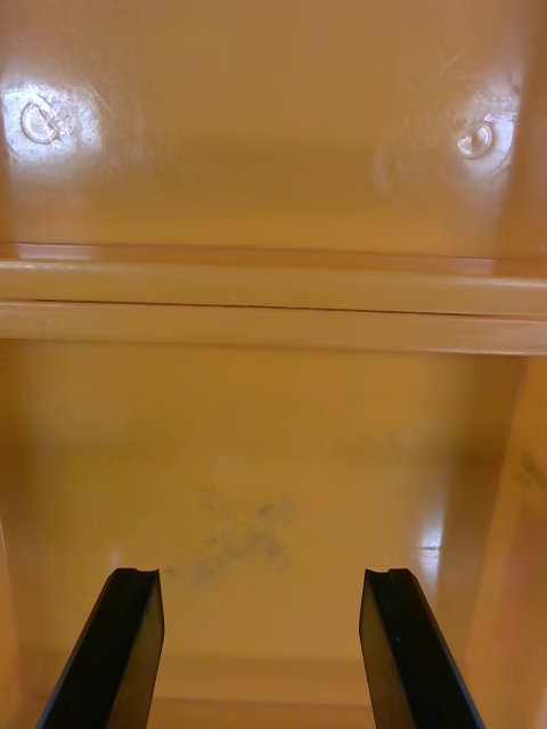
From where this photo was taken, how far away is point (52, 195)?
1) 8.7 inches 2) 1.4 inches 3) 2.5 inches 4) 4.7 inches
Answer:
1) 8.7 inches
Can you tell if point (239, 365) is more than 5.8 inches away from the camera?
1) Yes 2) No
Answer:
1) Yes
What's the camera's distance to point (410, 434)?
1) 27.0 inches 2) 16.4 inches 3) 10.0 inches
Answer:
3) 10.0 inches
What's the z-distance of point (340, 720) from the camera?
1) 5.7 inches 2) 12.0 inches
Answer:
2) 12.0 inches
Which is nearer to the camera, would you say: point (504, 488) or point (34, 89)?
1) point (504, 488) 2) point (34, 89)
Answer:
2) point (34, 89)
I'd like the distance from the camera to point (104, 436).
1) 15.0 inches 2) 22.4 inches 3) 10.1 inches
Answer:
3) 10.1 inches
